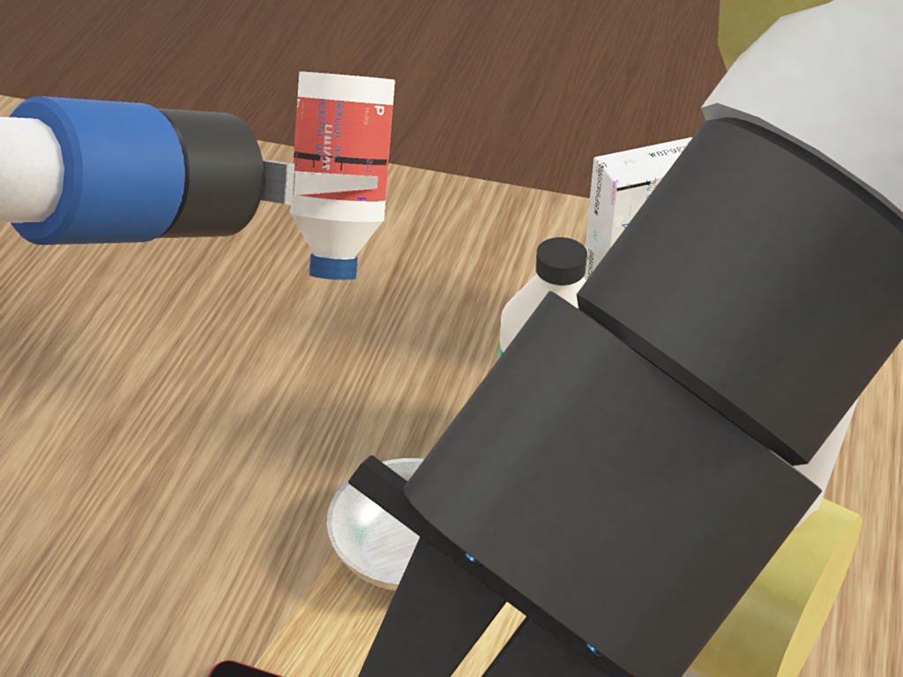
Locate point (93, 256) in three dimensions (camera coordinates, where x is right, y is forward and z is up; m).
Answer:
(-0.283, 1.091, 0.064)

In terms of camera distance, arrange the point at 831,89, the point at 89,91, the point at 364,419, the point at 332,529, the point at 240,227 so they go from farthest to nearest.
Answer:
the point at 89,91, the point at 364,419, the point at 332,529, the point at 240,227, the point at 831,89

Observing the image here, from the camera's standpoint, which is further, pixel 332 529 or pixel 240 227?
pixel 332 529

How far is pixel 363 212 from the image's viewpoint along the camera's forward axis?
843 millimetres

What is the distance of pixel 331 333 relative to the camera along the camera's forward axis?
40.42 inches

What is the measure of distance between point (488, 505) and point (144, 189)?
443 millimetres

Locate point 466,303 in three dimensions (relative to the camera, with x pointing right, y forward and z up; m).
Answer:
(0.012, 1.055, 0.027)

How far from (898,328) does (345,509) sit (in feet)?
1.957

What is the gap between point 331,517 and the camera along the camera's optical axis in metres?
0.852

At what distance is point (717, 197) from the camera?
0.304m

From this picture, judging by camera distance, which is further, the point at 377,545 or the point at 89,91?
the point at 89,91

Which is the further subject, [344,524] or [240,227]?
[344,524]

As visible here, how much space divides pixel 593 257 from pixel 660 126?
2047mm

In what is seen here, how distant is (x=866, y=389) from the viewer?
3.247ft

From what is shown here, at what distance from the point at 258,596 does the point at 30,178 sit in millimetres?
308

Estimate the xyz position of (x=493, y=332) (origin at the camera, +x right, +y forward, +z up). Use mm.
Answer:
(31, 1030, 4)

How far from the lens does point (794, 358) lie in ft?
0.975

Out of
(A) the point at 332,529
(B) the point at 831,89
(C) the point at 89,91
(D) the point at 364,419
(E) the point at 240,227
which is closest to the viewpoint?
(B) the point at 831,89

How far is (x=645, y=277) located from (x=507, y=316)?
0.540m

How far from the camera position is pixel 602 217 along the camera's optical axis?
90.8 cm

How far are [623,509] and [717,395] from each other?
0.033 m

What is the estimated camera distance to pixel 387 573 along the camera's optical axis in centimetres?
85.4

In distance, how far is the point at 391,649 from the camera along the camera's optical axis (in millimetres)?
331
